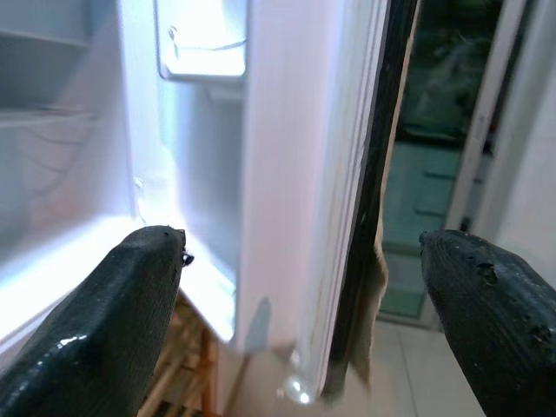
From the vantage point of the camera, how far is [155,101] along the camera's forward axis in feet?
1.60

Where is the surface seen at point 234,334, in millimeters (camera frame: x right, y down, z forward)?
(-38, 112, 301)

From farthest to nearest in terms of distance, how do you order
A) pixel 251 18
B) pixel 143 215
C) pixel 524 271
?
pixel 143 215, pixel 251 18, pixel 524 271

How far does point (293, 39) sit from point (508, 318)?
19.9 cm

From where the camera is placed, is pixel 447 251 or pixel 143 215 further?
pixel 143 215

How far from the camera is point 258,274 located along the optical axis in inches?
10.82

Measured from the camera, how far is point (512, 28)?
3.330 ft

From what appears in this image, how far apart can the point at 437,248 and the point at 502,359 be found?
28 mm

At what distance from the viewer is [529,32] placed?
39.11 inches

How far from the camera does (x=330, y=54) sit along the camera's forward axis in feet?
0.73

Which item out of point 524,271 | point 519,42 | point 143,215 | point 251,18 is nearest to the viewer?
point 524,271

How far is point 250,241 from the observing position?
0.861 ft

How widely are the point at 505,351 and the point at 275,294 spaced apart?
8.87 inches

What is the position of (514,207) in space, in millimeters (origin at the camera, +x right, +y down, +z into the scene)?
(657, 10, 979)

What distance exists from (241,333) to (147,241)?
23.7 cm

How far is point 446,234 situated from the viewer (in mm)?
90

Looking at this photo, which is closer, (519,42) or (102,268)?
(102,268)

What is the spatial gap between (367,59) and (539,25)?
1054 millimetres

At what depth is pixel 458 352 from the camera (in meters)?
0.08

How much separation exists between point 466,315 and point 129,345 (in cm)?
7.0

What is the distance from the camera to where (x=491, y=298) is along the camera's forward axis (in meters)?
0.07

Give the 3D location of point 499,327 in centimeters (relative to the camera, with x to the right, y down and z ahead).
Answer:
(4.3, 2.4, 6.8)

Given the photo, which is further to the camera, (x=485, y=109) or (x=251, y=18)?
(x=485, y=109)
